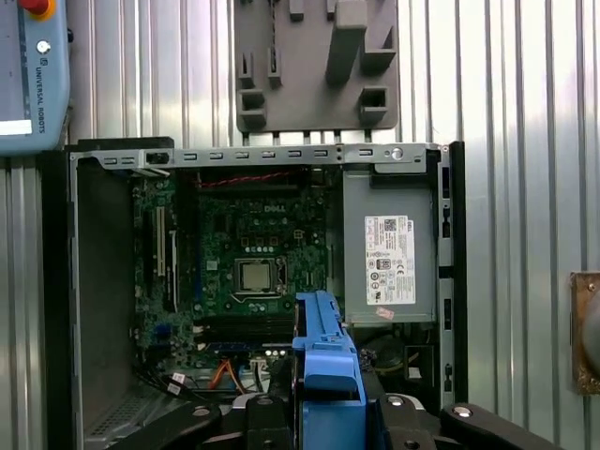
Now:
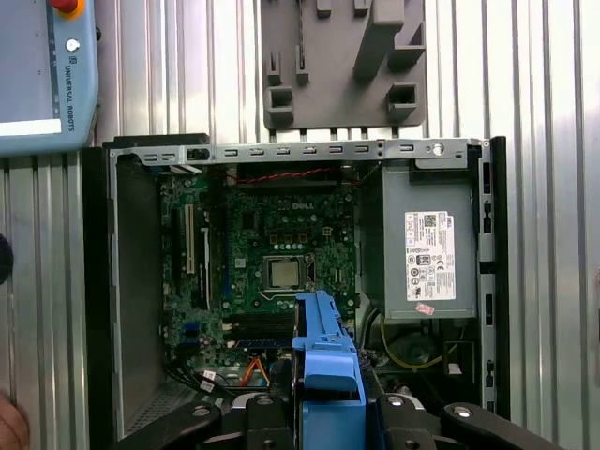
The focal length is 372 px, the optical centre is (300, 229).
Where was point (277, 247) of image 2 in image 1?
[248, 249]
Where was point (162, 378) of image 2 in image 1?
[133, 380]
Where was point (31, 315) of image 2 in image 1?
[3, 317]
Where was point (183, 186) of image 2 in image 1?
[155, 188]
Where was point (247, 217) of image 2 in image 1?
[220, 220]
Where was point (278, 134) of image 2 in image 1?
[251, 137]
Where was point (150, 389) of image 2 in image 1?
[119, 391]
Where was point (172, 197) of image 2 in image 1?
[144, 199]
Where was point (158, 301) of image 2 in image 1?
[130, 303]
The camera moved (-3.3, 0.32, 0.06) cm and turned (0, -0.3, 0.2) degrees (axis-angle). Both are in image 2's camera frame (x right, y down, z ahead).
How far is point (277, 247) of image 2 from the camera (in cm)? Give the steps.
Same point in image 1: (248, 249)
Lens distortion: small
With the camera's turn undone = (248, 249) rotated by (0, 0.3, -0.2) degrees = (250, 249)
Disparity in x = 250 - 277 = -27 px
Pixels from centre = 250 - 300 = -50 px
Depth = (focal length * move right - pixels from centre * move ahead) / disparity = (372 * (-3.3) - (-50) * 0.06) / (-27) = (-1227.6 - (-3)) / (-27) = -1224.6 / (-27) = 45.4 cm
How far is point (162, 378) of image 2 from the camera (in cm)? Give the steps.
Same point in image 1: (133, 380)
Lens distortion: small
With the camera's turn undone = (133, 380) rotated by (0, 0.3, -0.2) degrees = (136, 380)
Disparity in x = 136 - 162 = -26 px
Pixels from centre = 136 - 300 = -164 px
Depth = (focal length * move right - pixels from centre * move ahead) / disparity = (372 * (-3.3) - (-164) * 0.06) / (-26) = (-1227.6 - (-9.84)) / (-26) = -1217.76 / (-26) = 46.8 cm
